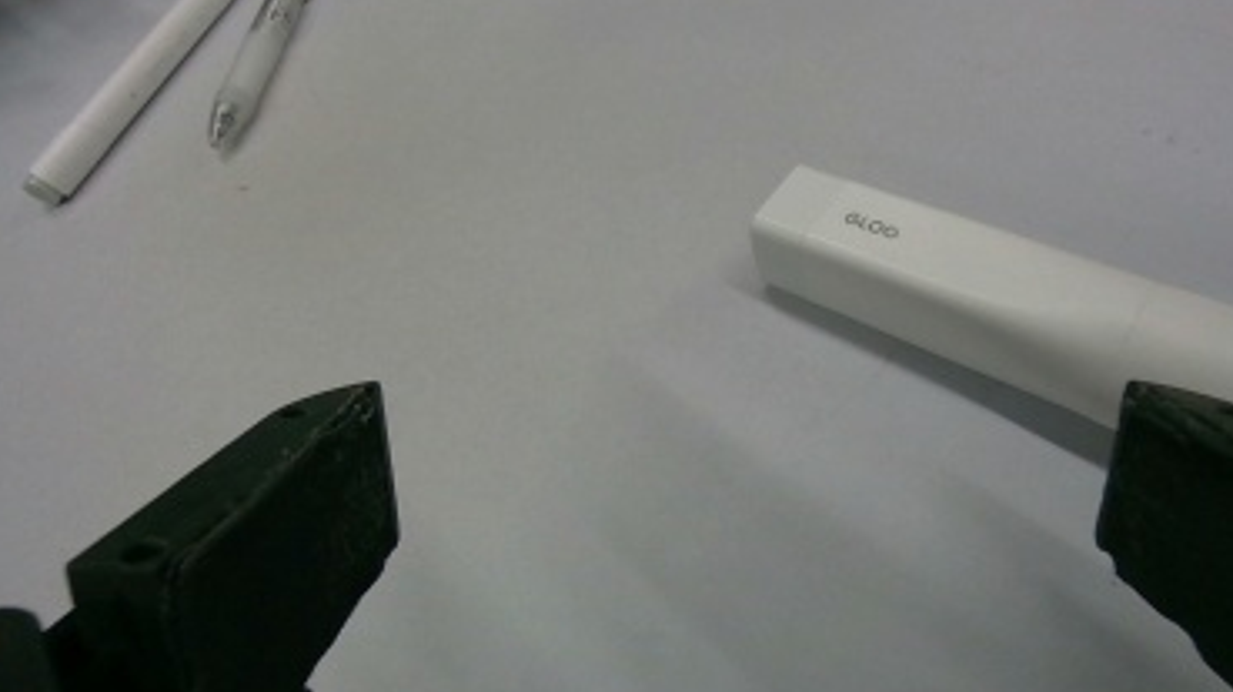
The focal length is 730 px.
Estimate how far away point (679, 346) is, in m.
0.153
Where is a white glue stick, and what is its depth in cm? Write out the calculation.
Position in the image: (1024, 295)
Edges: (1004, 382), (1048, 245)
Apparent size = √((1048 − 1004)² + (382 − 245)²) = 144 px
Real size ≈ 2.4 cm
Depth = focal length × real size ÷ apparent size = 730 × 2.4 ÷ 144 = 12.2 cm
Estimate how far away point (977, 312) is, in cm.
12.2
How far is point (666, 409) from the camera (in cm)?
14.6
